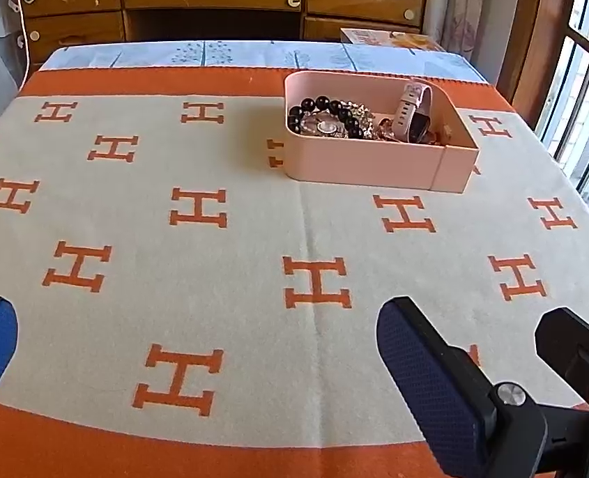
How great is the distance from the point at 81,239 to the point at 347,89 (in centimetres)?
31.0

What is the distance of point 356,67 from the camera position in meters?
0.553

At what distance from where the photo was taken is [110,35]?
102.3cm

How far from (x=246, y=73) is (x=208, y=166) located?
0.196m

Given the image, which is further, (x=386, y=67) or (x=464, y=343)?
(x=386, y=67)

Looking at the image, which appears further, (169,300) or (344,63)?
(344,63)

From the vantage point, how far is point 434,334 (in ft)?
0.326

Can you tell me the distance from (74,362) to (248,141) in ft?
0.860

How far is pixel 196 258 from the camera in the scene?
305 millimetres

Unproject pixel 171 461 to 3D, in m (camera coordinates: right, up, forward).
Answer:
(-0.059, -0.124, 0.206)

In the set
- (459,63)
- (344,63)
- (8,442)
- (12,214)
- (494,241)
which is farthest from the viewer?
(459,63)

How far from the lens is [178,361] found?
0.816 feet

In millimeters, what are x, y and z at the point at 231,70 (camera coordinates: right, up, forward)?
(-76, 216, 514)

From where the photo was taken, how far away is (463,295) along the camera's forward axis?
30.6 centimetres

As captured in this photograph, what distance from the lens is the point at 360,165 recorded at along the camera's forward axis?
36.3cm

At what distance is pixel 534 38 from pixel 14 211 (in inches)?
40.71

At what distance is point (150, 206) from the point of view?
1.100 feet

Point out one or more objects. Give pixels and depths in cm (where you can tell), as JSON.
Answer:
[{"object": "black bead bracelet", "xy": [324, 111]}, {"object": "strap", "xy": [418, 108]}, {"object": "pink box", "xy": [376, 164], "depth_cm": 36.1}]
